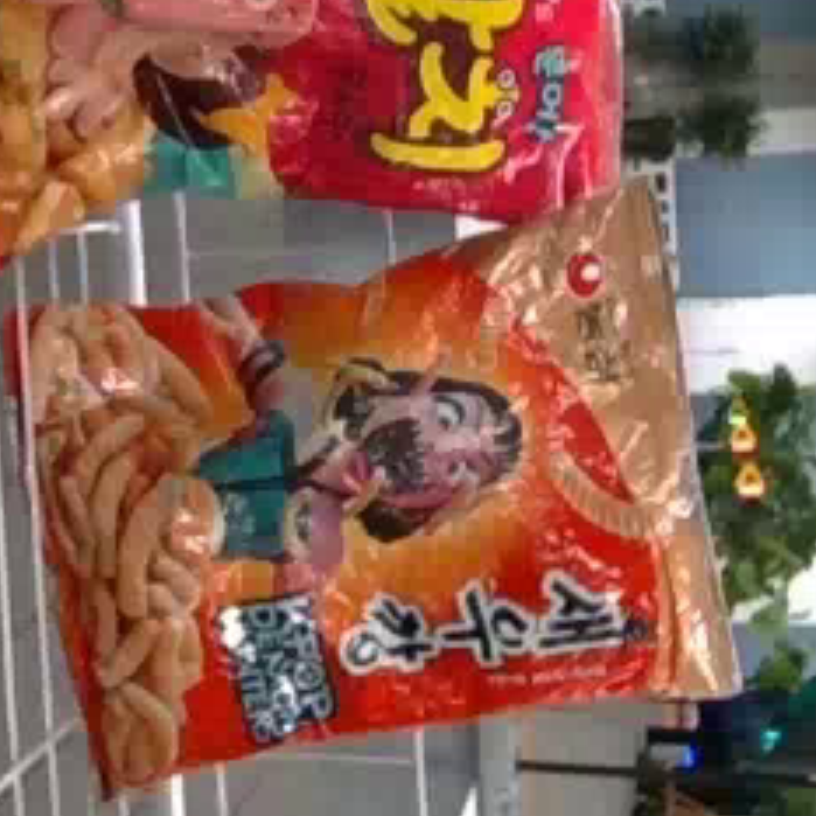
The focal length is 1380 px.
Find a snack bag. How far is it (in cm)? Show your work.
Location: (393, 502)
Endpoints: (46, 549), (688, 438)
Size in the image = √((688 − 46)² + (549 − 438)²) = 652 px
Actual size ≈ 20.6 cm
Distance = focal length × actual size ÷ size in the image = 1380 × 20.6 ÷ 652 = 43.6 cm
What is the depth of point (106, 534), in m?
0.427
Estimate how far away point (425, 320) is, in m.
0.422
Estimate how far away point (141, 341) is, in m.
0.449
